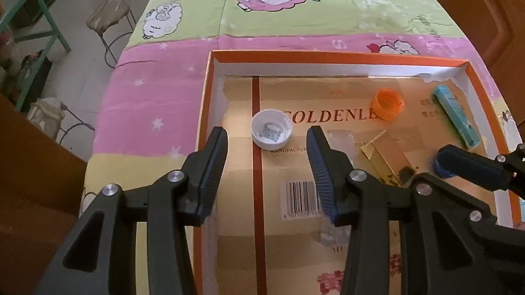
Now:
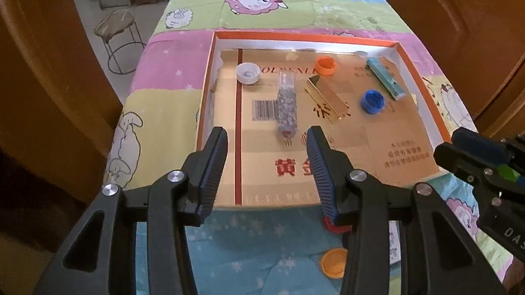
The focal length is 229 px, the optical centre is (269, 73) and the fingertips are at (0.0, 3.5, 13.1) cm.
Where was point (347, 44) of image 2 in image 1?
[411, 66]
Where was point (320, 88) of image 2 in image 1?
[382, 147]
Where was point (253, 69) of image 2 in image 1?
[280, 119]
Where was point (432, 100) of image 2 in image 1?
[504, 144]
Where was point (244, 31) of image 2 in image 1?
[260, 48]
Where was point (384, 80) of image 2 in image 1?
[457, 121]
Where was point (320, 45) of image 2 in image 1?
[376, 68]
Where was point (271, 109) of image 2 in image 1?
[313, 197]
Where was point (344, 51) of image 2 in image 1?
[405, 74]
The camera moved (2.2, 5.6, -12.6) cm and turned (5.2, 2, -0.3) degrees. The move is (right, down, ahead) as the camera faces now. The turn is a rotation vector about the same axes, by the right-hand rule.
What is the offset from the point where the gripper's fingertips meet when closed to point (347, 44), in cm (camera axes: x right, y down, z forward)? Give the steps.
In image 1: (411, 66)
Lens distortion: too large to triangulate
Depth ≈ 33.6 cm
Right of the camera ≈ 12.1 cm
Down from the camera ≈ -4.4 cm
Offset = (right, down, depth) − fingertips = (12.1, -4.4, 33.6) − (0.0, 3.5, 13.1) = (12.1, -7.9, 20.5) cm
Between the fingers? no
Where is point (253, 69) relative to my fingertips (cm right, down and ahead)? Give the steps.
In image 1: (280, 119)
Lens distortion: small
With the camera's turn undone = (280, 119) rotated by (-5.2, -2, 0.3) degrees = (272, 141)
Shift in y = 141 − 69 = 72 px
Pixels from centre = 141 − 73 = 68 px
Depth = (focal length × move down − pixels from centre × move ahead) ÷ shift = (229 × 5.6 − 68 × (-12.6)) ÷ 72 = (1282.4 − (-856.8)) ÷ 72 = 2139.2 ÷ 72 = 29.7 cm
Right of the camera = (x − centre x) × depth ÷ focal length = (253 − 269) × 29.7 ÷ 229 = -2.1 cm
Down from the camera = (y − centre y) × depth ÷ focal length = (69 − 73) × 29.7 ÷ 229 = -0.5 cm
Offset = (right, down, depth) − fingertips = (-2.1, -0.5, 29.7) − (0.0, 3.5, 13.1) = (-2.1, -4.0, 16.6) cm
Between the fingers? no
